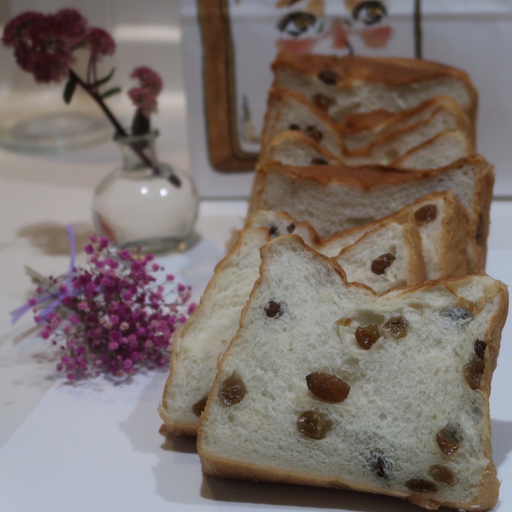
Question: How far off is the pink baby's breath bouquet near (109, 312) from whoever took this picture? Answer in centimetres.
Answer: Approx. 48.5 centimetres

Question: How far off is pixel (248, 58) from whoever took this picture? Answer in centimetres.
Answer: Approx. 65.3 centimetres

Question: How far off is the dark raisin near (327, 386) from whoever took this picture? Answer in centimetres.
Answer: Approx. 39.3 centimetres

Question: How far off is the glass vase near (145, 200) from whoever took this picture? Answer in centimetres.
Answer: Approx. 59.7 centimetres

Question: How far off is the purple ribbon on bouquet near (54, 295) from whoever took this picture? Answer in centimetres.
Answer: Approx. 50.9 centimetres

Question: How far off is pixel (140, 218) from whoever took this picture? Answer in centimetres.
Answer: Approx. 60.0 centimetres

